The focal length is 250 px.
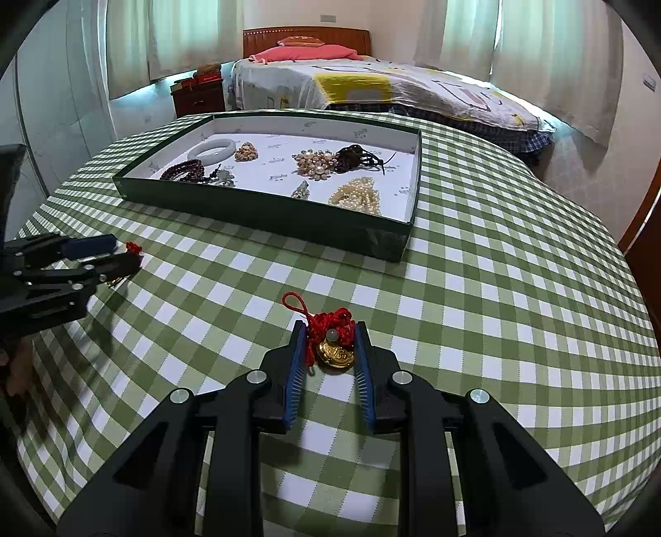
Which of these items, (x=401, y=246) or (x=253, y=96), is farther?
(x=253, y=96)

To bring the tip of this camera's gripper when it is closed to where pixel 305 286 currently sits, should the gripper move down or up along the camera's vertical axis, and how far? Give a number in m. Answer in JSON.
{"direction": "up", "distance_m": 0.024}

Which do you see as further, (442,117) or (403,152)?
(442,117)

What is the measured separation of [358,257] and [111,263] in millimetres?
180

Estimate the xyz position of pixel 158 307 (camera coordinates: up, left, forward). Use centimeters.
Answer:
(-2.7, 11.5, 14.1)

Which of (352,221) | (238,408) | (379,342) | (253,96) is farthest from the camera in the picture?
(253,96)

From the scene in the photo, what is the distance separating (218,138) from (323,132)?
0.561 feet

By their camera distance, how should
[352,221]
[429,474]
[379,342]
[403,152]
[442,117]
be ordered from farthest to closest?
[442,117], [403,152], [352,221], [379,342], [429,474]

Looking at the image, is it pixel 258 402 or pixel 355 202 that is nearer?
pixel 258 402

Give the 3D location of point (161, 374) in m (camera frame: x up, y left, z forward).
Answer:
(-0.061, 0.096, 0.111)

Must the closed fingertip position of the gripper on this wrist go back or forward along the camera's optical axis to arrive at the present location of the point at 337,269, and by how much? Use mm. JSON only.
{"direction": "forward", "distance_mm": 37}

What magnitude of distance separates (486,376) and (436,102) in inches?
32.14

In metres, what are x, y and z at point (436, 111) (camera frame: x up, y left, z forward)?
(0.494, -0.337, 0.652)

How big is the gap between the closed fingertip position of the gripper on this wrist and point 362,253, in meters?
0.068

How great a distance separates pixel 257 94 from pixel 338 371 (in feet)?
4.166

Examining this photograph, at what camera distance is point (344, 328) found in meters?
0.124

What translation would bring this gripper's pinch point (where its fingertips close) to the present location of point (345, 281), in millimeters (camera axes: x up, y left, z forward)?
(27, -8, 31)

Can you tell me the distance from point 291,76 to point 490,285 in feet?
2.502

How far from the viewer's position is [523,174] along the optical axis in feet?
1.008

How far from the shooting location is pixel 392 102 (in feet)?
1.919

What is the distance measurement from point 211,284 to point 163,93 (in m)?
2.657

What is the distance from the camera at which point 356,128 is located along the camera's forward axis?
0.299m

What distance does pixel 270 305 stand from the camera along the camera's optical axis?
0.147 meters

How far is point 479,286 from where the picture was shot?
0.159 metres

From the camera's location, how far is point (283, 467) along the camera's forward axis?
8.7 centimetres

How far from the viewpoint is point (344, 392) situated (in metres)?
0.114

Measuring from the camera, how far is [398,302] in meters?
0.151
